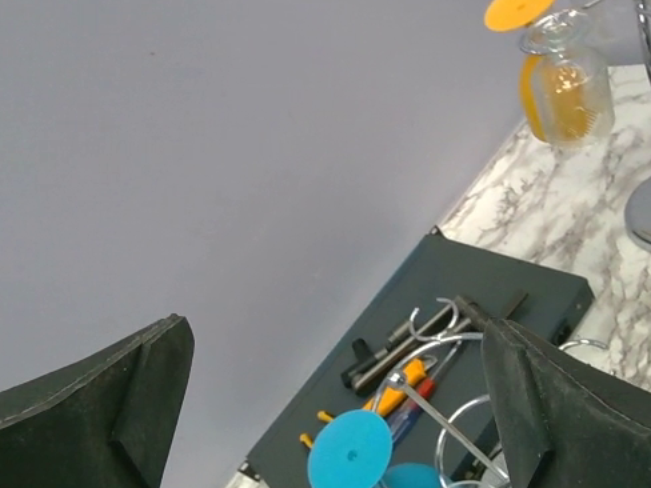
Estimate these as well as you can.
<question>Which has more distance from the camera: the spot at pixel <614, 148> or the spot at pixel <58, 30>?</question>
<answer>spot at pixel <614, 148></answer>
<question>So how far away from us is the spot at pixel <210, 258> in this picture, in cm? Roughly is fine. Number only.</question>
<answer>72</answer>
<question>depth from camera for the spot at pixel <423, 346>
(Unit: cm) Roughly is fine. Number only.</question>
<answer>68</answer>
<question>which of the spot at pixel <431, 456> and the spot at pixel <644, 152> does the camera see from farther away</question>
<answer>spot at pixel <644, 152></answer>
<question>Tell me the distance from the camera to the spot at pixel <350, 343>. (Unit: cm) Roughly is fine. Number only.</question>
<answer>77</answer>
